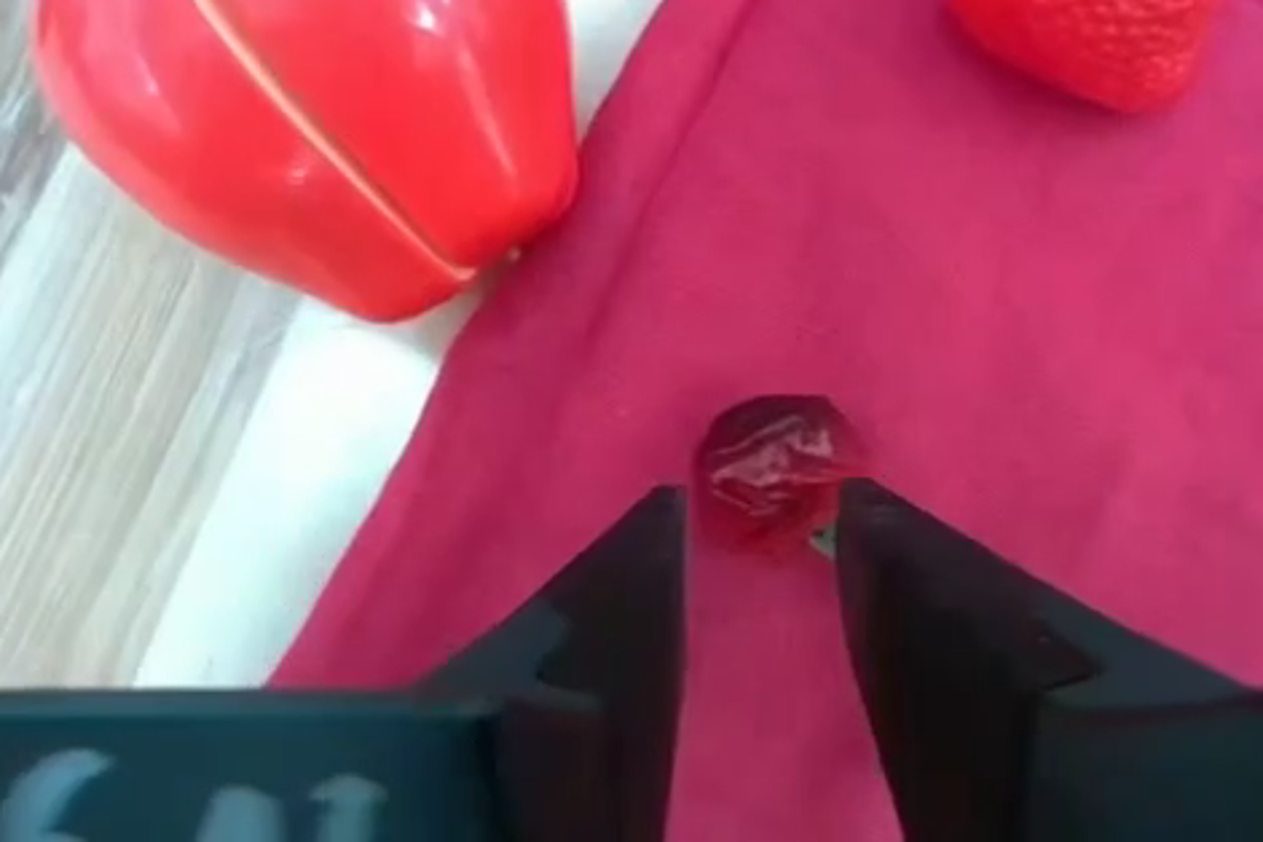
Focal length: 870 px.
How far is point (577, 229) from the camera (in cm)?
13.1
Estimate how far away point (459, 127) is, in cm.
9.5
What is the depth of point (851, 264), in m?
0.135
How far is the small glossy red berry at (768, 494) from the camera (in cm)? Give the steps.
Physical size ≈ 2.3 cm
Endpoints: (759, 554), (785, 396)
Size in the image = √((785 - 759)² + (554 - 396)²) = 160 px
Depth = focal length × physical size / size in the image = 870 × 2.3 / 160 = 12.5 cm
